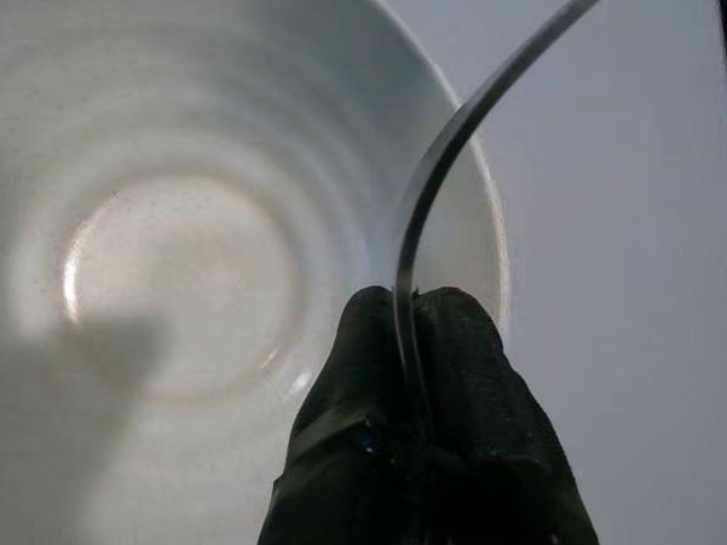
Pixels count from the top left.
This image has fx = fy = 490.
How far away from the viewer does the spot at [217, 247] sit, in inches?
6.0

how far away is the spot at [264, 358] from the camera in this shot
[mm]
158

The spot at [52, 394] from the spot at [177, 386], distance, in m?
0.033

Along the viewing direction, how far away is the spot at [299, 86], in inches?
6.2

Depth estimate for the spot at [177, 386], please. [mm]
151

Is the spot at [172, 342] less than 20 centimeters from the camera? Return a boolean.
true

